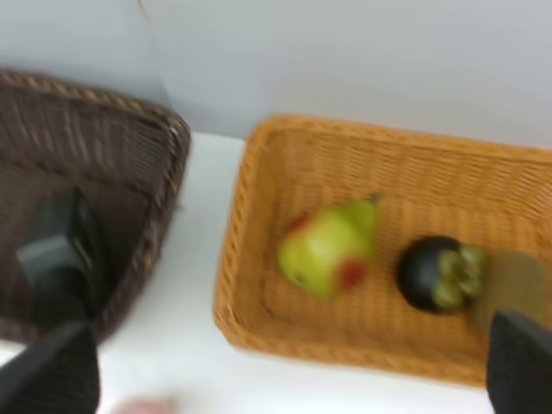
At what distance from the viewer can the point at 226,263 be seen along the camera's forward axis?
387 millimetres

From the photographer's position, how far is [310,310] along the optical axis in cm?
43.2

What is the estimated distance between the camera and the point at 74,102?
411 millimetres

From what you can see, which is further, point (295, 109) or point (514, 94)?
point (295, 109)

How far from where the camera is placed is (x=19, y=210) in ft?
1.539

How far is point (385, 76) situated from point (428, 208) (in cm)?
14.5

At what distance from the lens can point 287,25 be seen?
0.357 m

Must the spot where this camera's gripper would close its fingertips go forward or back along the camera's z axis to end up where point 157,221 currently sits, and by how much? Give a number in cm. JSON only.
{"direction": "forward", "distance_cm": 25.0}

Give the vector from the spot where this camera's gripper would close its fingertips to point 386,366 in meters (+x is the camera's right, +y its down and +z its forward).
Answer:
(0.074, 0.078, 0.248)

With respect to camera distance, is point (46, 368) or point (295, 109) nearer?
point (46, 368)

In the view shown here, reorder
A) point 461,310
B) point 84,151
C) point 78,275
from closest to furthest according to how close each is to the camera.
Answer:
point 78,275
point 461,310
point 84,151

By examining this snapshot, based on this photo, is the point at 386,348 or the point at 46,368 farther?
the point at 386,348

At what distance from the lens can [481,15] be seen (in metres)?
0.324

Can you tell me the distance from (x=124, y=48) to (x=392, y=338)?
0.313 meters

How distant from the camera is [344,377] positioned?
0.428 metres

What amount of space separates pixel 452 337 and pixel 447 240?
0.082m

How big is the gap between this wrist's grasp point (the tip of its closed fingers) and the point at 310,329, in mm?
297

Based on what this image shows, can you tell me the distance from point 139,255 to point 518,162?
1.023 feet

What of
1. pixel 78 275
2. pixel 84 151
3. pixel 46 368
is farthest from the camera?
pixel 84 151

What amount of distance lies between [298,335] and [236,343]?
0.163ft

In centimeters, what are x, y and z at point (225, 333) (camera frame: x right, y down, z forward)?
(-3.5, 8.6, 36.7)

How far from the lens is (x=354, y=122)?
0.442 m

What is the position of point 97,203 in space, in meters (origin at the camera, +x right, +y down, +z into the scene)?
(-0.162, -0.007, 0.475)

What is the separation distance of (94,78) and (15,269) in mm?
177

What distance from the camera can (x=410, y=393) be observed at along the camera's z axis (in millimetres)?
425

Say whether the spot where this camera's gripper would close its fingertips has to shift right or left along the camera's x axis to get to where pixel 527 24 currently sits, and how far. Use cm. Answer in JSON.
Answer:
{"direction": "right", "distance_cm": 15.1}

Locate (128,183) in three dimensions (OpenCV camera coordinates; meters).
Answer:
(-0.135, -0.026, 0.480)
